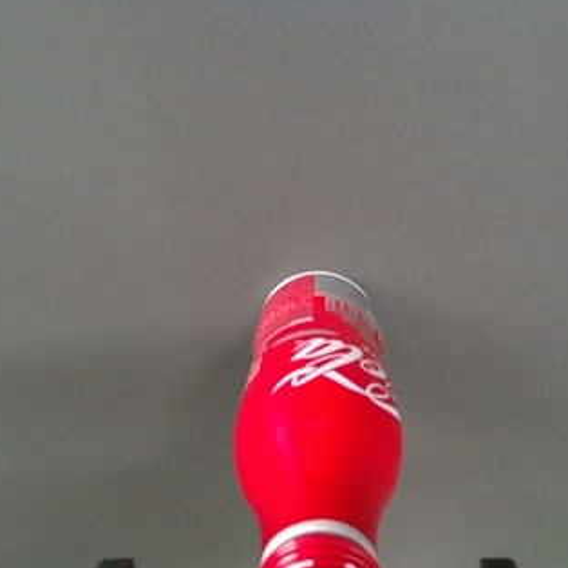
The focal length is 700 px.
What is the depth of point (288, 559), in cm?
14.6
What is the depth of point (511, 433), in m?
0.340
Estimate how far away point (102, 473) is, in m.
0.334
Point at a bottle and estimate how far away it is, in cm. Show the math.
Pixel: (321, 429)
Endpoints: (239, 476), (397, 476)
Apparent size = 397 - 239 = 158 px
Real size ≈ 4.2 cm
Depth = focal length · real size / apparent size = 700 · 4.2 / 158 = 18.6 cm
